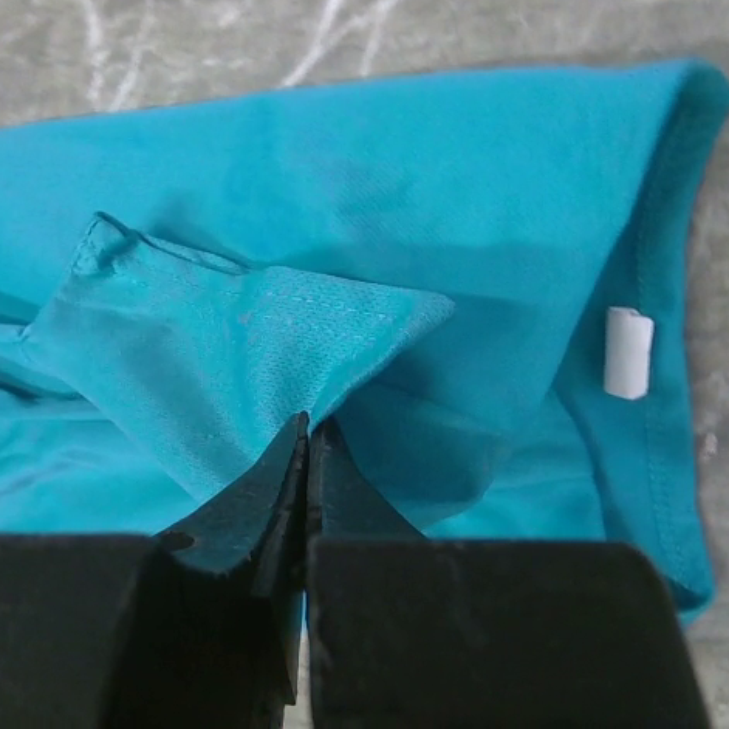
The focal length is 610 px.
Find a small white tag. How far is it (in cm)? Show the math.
Position in the image: (629, 330)
Edge pixels: (624, 398), (631, 310)
Size in pixels = sqrt((631 - 624)^2 + (398 - 310)^2) = 88 px
Physical size: about 2.7 cm
Depth = focal length * physical size / size in pixels = 610 * 2.7 / 88 = 18.7 cm
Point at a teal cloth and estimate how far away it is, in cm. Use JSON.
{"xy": [400, 256], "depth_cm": 20.6}
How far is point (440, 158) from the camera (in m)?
0.20
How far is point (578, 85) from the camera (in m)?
0.18
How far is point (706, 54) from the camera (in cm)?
17.4
